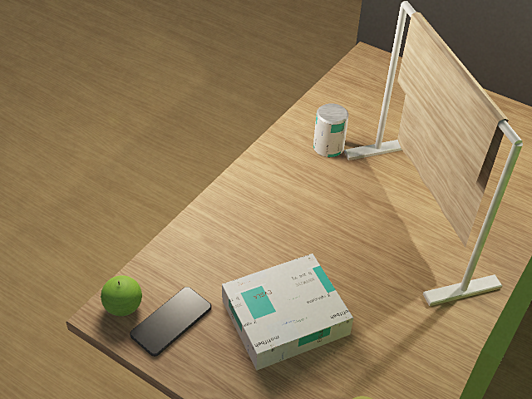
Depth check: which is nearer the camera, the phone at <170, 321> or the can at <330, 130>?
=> phone
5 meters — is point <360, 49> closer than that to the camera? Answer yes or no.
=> yes
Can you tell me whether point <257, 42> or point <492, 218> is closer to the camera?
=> point <492, 218>
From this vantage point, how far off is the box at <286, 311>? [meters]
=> 1.31
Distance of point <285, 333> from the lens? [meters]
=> 1.27
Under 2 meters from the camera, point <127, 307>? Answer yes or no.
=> yes
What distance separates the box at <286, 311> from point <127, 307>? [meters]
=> 0.30
